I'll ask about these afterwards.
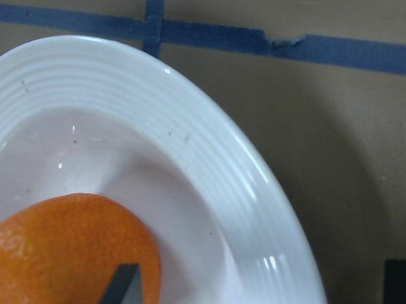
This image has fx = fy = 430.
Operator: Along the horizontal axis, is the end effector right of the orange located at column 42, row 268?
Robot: yes
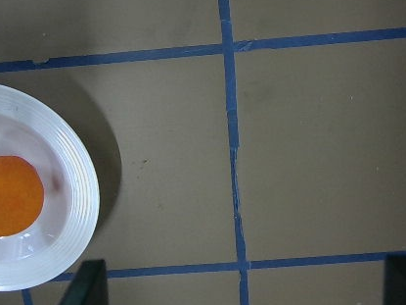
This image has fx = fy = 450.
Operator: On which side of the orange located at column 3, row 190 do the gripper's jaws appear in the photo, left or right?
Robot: right
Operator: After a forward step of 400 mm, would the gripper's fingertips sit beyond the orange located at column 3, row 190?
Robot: yes
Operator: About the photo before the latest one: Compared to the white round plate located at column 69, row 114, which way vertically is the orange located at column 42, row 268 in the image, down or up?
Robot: down
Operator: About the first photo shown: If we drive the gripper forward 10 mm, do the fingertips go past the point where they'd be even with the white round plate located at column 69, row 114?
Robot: no
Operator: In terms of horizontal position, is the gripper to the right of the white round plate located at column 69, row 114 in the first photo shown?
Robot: yes
